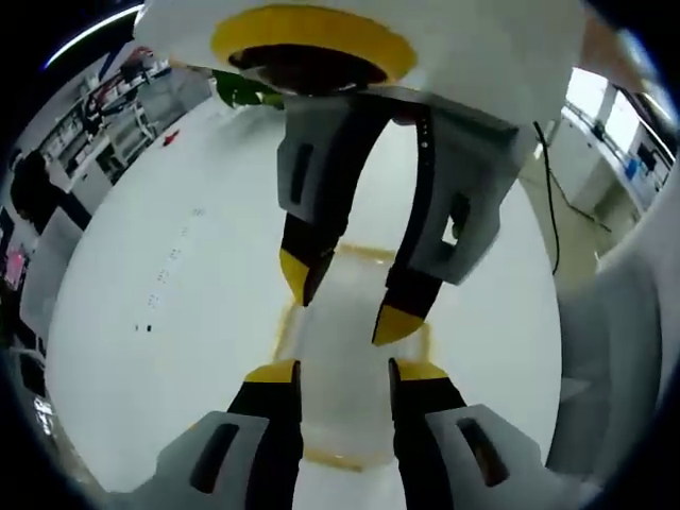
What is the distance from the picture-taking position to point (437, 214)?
72 millimetres

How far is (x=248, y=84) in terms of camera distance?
36.4cm

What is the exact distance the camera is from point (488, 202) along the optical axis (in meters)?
0.06

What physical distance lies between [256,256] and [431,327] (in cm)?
23.0

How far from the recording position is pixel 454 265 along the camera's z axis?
0.261 ft

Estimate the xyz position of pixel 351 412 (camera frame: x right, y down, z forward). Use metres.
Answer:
(0.005, 0.155, 0.184)

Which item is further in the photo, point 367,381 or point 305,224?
point 367,381

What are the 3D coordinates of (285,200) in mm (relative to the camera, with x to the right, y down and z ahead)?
(-30, -28, 108)

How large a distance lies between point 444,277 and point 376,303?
16.6 centimetres

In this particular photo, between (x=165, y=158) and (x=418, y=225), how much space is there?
28.48 inches

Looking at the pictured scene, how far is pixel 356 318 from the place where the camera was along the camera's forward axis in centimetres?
23.6

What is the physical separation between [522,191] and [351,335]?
436 mm

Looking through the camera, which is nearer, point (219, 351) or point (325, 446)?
point (325, 446)

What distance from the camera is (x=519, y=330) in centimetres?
21.5

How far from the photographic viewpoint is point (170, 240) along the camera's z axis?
29.6cm

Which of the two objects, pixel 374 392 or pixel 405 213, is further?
pixel 405 213

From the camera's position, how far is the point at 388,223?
0.989ft

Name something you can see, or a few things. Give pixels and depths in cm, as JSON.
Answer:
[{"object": "white worktop", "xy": [159, 319], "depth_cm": 22.6}]
